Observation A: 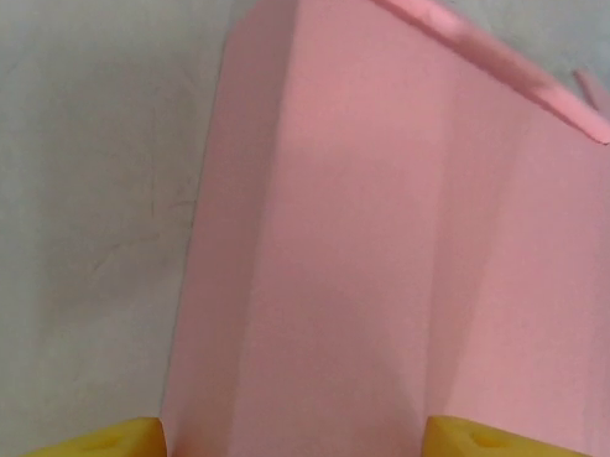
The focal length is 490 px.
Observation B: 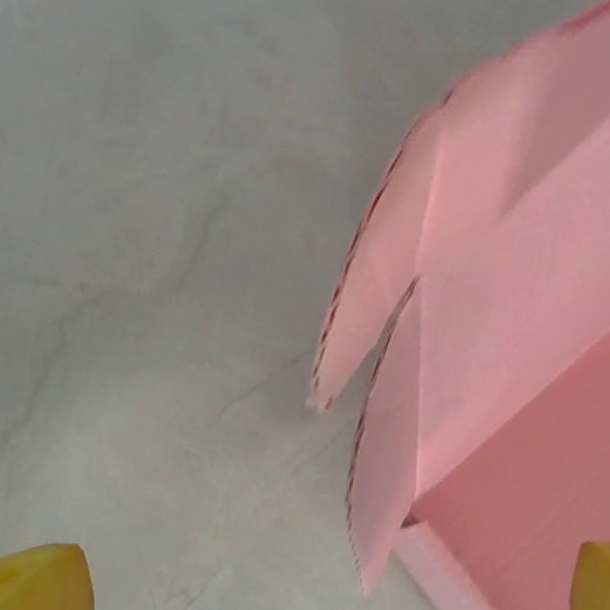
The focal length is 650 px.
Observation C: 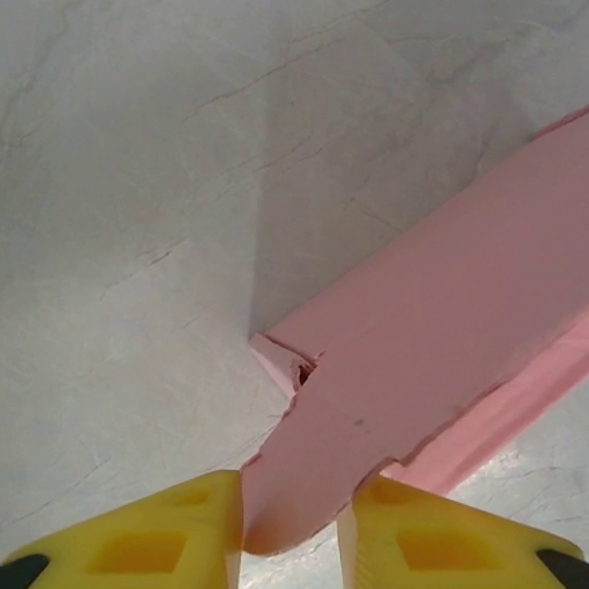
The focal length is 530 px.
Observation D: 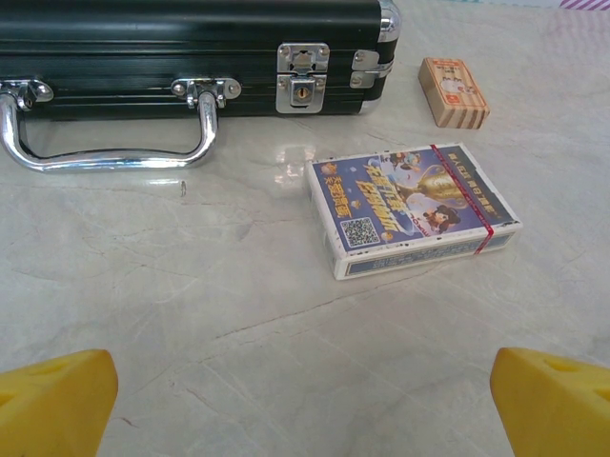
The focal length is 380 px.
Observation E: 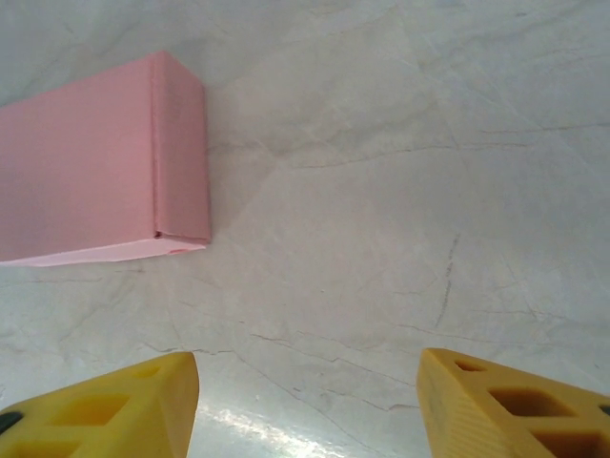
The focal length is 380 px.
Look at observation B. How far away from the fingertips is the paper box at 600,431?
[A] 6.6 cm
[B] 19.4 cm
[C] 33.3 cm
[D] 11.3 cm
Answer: B
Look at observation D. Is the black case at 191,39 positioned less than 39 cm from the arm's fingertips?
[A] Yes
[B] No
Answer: A
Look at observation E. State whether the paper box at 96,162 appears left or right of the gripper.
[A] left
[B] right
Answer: A
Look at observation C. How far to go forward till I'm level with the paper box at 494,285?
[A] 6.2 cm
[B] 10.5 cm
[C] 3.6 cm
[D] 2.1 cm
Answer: D
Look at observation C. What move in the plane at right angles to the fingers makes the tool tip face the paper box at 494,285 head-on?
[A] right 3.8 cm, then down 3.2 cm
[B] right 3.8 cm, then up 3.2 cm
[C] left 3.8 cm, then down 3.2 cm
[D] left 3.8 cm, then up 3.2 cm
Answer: B
